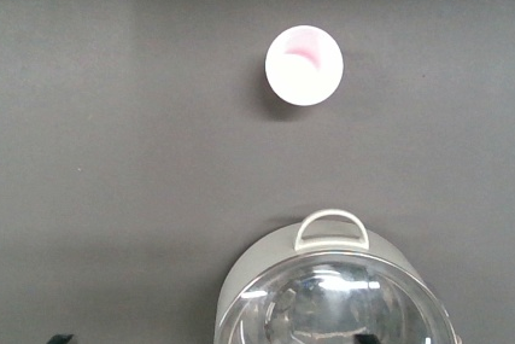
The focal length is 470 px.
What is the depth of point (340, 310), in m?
0.563
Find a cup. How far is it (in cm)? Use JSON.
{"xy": [304, 60], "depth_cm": 52.6}
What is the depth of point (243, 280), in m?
0.478
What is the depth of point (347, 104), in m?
0.548
